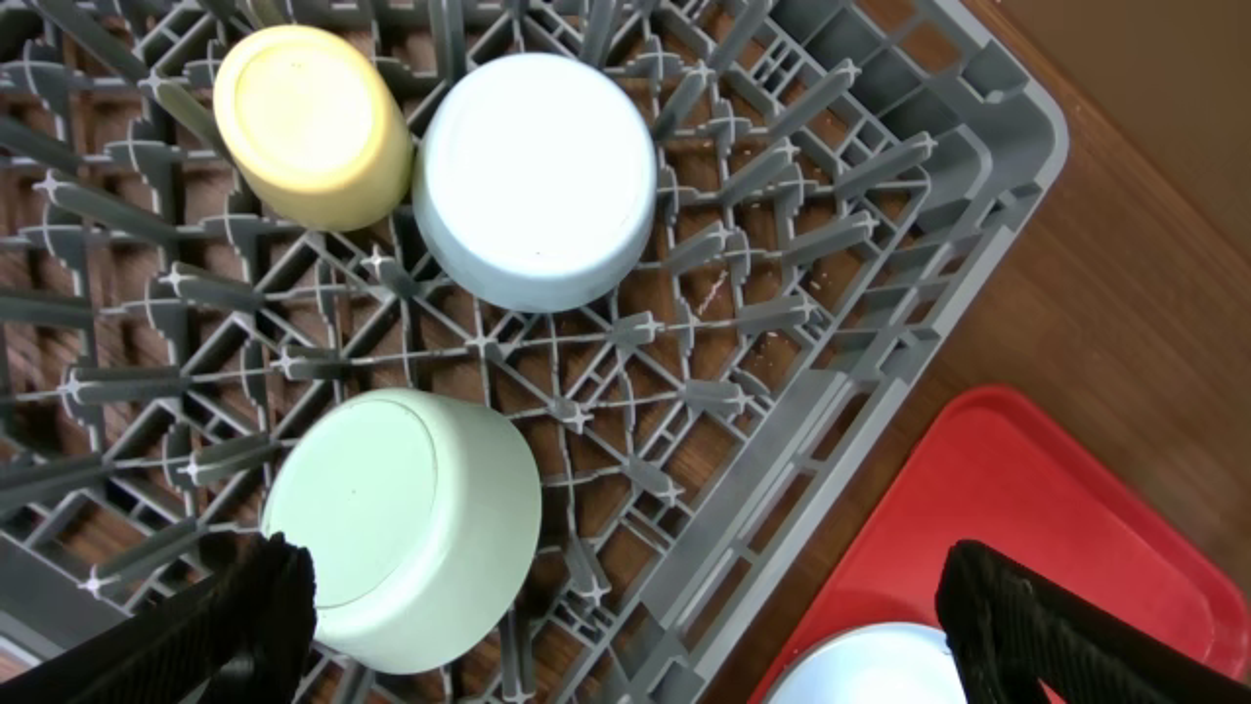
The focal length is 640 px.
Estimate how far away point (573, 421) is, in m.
0.339
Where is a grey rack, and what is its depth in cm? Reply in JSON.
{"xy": [919, 216], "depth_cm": 38.7}
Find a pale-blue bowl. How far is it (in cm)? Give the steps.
Location: (538, 180)
Edge pixels: (535, 53), (535, 311)
Apparent size = 311 − 53 = 258 px
Physical size ≈ 11.1 cm
Depth = focal length × physical size / apparent size = 640 × 11.1 / 258 = 27.5 cm
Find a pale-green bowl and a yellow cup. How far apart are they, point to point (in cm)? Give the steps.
Pale-green bowl: at (401, 527), depth ≈ 23.2 cm
Yellow cup: at (309, 120), depth ≈ 22.0 cm
Difference in the image plane ≈ 14.8 cm
Depth difference = 23.2 − 22.0 = 1.2 cm
Total distance = √(difference in the image plane² + depth difference²) = √(14.8² + 1.2²) = 14.8 cm
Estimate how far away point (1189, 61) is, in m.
0.456
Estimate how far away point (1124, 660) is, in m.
0.061
